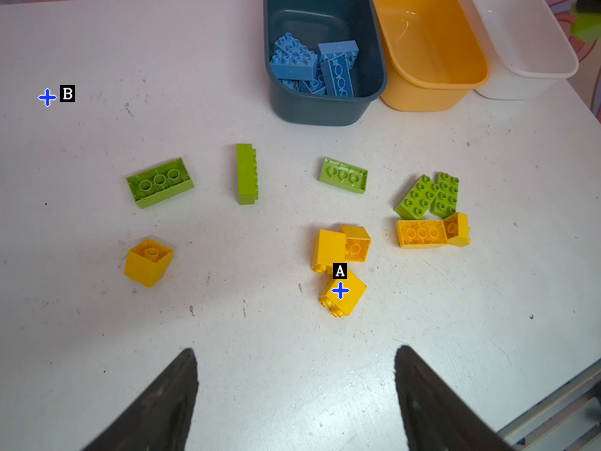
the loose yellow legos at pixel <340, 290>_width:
1.4 in
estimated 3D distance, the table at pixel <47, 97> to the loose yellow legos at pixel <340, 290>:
17.0 in
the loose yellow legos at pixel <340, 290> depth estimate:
10.8 in
